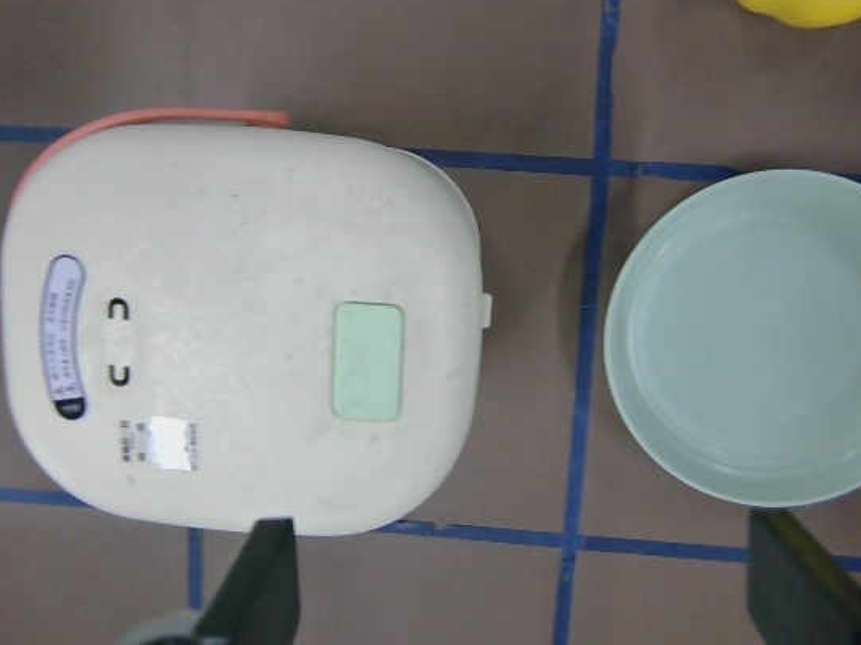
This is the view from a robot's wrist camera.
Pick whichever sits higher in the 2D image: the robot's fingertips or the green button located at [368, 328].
The green button located at [368, 328]
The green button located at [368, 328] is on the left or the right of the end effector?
Left
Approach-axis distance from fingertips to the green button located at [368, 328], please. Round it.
5 inches
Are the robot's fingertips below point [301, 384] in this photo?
Yes
